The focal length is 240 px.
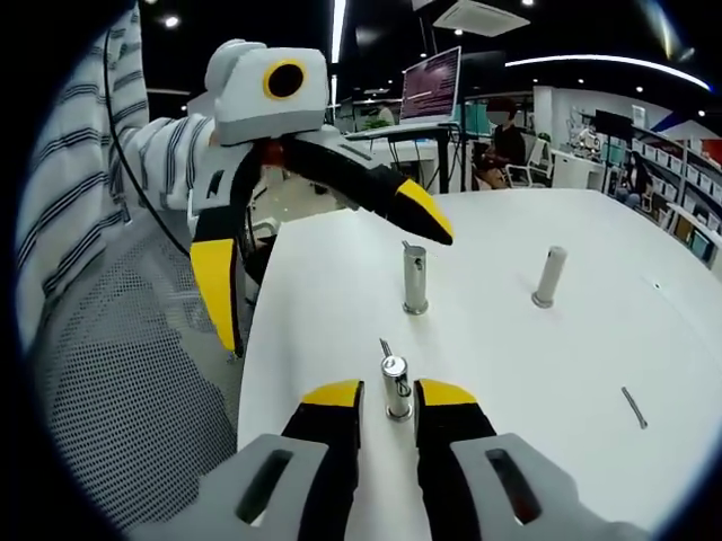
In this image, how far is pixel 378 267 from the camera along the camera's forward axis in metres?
0.305

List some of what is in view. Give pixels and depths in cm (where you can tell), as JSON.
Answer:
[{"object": "monitor", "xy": [434, 85], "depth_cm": 52.0}, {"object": "mesh chair", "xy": [123, 383]}]

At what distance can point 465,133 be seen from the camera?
149.1 centimetres

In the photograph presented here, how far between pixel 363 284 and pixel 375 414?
0.512ft

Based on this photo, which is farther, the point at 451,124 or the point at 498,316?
the point at 451,124

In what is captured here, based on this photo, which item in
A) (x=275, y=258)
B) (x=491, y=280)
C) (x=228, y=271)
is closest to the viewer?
(x=228, y=271)

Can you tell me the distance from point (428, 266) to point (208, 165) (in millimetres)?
257

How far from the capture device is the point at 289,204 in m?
3.449

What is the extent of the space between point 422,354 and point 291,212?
10.774 ft

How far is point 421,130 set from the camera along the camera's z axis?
0.507 metres

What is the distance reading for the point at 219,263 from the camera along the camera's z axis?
0.093m

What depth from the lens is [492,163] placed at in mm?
1956

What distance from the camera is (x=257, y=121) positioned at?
108mm

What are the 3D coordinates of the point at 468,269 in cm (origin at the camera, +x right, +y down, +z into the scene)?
(11.3, -0.8, 28.0)

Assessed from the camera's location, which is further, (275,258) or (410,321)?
(275,258)

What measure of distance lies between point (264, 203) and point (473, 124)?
3.628m

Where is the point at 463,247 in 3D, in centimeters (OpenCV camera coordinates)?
(12.3, -4.1, 32.6)

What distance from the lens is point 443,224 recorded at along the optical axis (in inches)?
5.74
